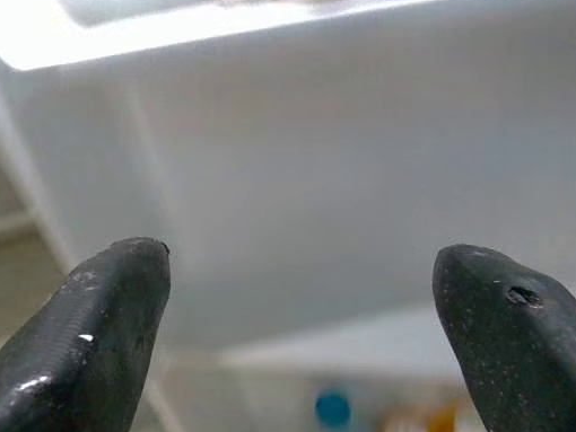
Between the spot at pixel 130,354 and the spot at pixel 445,253, the one closer to the camera is the spot at pixel 130,354.
In this image, the depth of the spot at pixel 128,5 is roughly 22.7cm.
The estimated depth of the spot at pixel 549,301 from the camera is 7.0cm.
The distance between the lens and the spot at pixel 88,287 is 7.0cm.
The spot at pixel 96,265 appears at a camera distance of 7.7cm.
